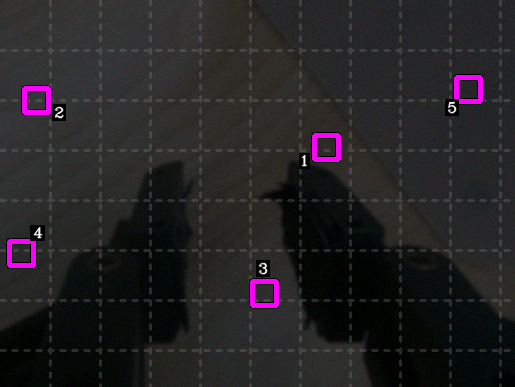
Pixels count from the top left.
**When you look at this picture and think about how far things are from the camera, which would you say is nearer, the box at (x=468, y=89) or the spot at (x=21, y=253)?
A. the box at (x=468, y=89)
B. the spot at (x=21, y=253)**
B

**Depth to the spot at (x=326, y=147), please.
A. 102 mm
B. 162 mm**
B

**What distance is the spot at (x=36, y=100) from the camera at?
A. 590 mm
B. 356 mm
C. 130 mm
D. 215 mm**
C

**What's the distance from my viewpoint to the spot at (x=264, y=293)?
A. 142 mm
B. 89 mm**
A

